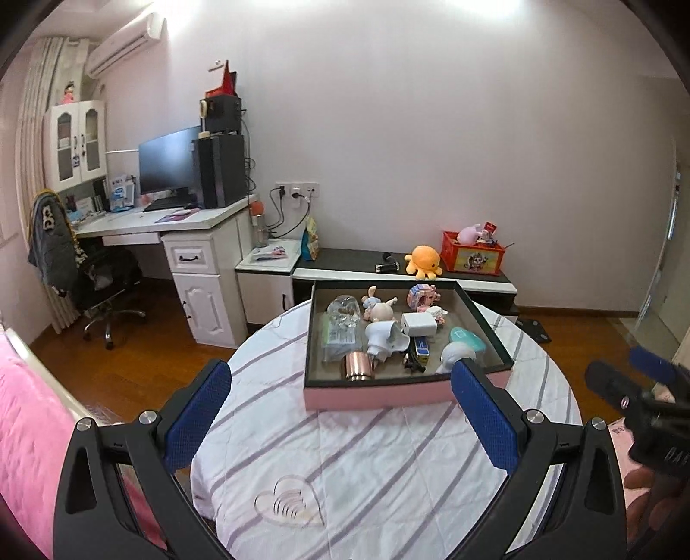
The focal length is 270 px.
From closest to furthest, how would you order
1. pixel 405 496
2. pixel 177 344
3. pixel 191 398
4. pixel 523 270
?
pixel 191 398 < pixel 405 496 < pixel 177 344 < pixel 523 270

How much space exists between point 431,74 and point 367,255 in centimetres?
112.2

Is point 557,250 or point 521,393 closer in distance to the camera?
point 521,393

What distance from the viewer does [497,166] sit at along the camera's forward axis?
1.232 meters

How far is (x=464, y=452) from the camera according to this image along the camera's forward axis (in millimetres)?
243

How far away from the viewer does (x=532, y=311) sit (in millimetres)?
1628

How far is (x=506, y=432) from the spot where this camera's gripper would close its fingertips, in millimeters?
88

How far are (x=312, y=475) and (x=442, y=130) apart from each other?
153.0cm

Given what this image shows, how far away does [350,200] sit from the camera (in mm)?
1443

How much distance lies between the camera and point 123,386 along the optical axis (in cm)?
101.3

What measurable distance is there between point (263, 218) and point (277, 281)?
1.362 ft

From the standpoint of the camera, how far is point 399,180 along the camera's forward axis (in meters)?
1.356

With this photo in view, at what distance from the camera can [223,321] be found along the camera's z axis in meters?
1.268

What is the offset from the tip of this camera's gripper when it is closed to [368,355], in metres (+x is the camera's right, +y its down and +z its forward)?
(0.039, 0.059, 0.208)

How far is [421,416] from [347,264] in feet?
3.708

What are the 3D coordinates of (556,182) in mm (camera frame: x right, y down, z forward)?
(1399, -650, 1182)

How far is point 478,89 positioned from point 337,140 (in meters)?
0.880

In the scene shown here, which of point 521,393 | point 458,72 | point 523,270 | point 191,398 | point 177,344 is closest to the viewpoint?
point 191,398

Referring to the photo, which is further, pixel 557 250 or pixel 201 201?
pixel 557 250

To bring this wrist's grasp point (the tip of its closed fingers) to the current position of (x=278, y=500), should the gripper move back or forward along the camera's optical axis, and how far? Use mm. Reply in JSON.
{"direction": "forward", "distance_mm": 67}

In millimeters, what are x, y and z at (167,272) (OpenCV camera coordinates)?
(-1367, -90, 1815)

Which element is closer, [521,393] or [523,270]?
[521,393]

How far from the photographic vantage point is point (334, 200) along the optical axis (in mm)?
1450

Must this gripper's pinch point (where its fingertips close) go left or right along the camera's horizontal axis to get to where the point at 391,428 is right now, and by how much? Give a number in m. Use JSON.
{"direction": "right", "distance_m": 0.065}

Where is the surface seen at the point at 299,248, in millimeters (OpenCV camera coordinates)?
(-219, -193, 1450)

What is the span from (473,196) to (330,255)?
903 mm

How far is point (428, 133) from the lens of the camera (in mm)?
1208
